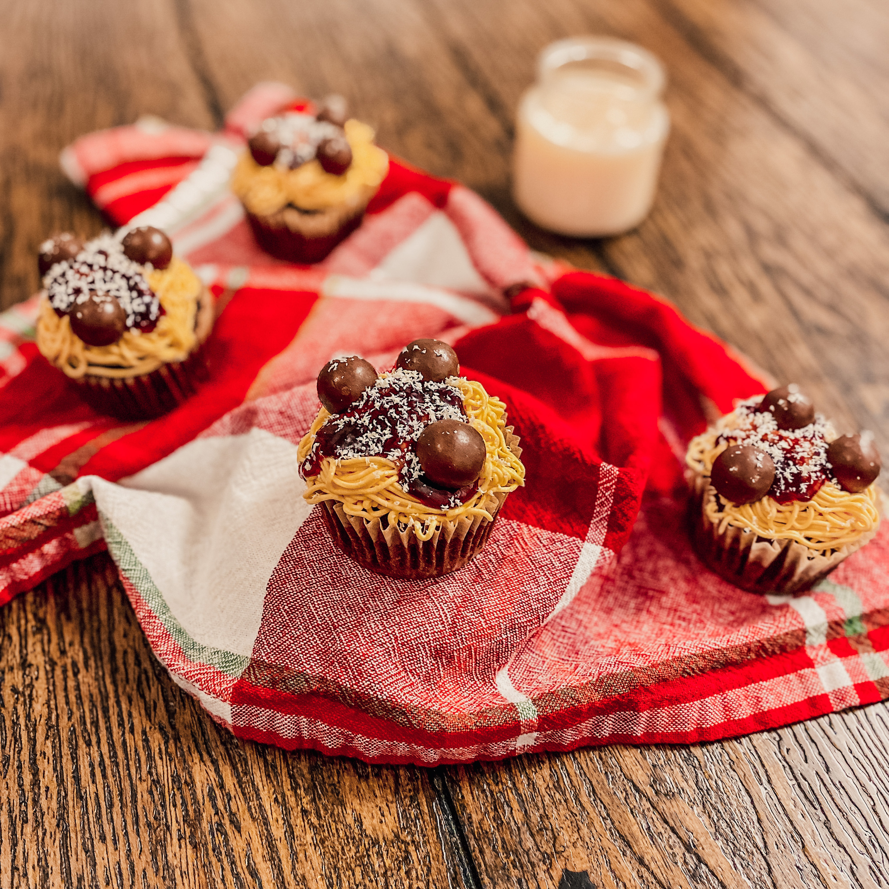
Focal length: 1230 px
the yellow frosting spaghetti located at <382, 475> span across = 6.5 cm
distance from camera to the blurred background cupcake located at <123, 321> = 42.4 cm
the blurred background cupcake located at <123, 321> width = 7.1 cm
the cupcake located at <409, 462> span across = 6.9 cm
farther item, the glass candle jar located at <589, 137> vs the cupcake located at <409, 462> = the glass candle jar
